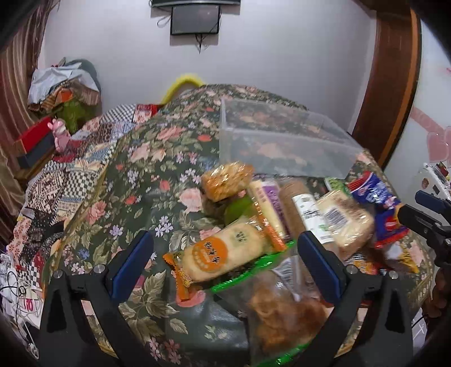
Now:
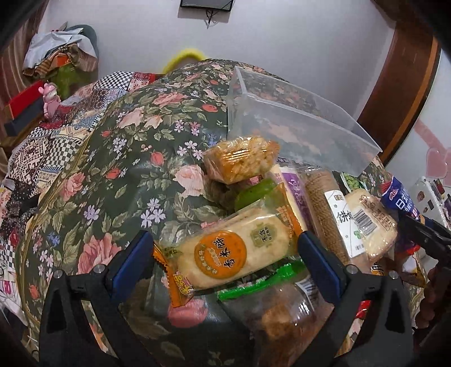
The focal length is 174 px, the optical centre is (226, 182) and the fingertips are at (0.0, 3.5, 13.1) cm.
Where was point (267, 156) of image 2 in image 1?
[243, 177]
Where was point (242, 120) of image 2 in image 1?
[230, 146]
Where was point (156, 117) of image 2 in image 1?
[160, 150]
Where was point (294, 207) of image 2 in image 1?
[271, 213]
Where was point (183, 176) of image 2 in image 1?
[186, 197]
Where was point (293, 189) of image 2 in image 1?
[272, 198]
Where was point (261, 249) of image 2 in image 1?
[239, 248]
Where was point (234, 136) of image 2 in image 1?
[222, 162]
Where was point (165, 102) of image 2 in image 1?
[167, 137]
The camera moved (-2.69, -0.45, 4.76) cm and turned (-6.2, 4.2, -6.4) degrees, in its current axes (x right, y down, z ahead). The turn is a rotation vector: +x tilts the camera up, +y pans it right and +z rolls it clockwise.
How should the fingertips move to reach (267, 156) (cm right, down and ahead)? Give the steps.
In image 1: (243, 177)
Lens distortion: small
Corrected for the turn = (243, 177) rotated by (6.2, -4.2, 6.4) degrees = (232, 159)
Shift in x = 232 - 267 = -35 px
Pixels from centre = 232 - 226 = 6 px
Depth = (focal length * move right - pixels from centre * move ahead) / shift = (174 * (-2.69) - 6 * 4.76) / (-35) = (-468.06 - 28.56) / (-35) = -496.62 / (-35) = 14.2 cm
Right of the camera ≈ 3.5 cm
Down from the camera ≈ -2.2 cm
Offset = (right, down, depth) - fingertips = (3.5, -2.2, 14.2) - (0.0, 3.5, 13.1) = (3.5, -5.7, 1.1) cm
Is that point where the fingertips would close? no
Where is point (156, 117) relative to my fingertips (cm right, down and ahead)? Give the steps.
In image 1: (160, 150)
Lens distortion: too large to triangulate
Estimated depth ≈ 23.3 cm
Right of the camera ≈ -10.5 cm
Down from the camera ≈ -9.9 cm
Offset = (right, down, depth) - fingertips = (-10.5, -9.9, 23.3) - (0.0, 3.5, 13.1) = (-10.5, -13.4, 10.2) cm
Is that point where the fingertips would close? no
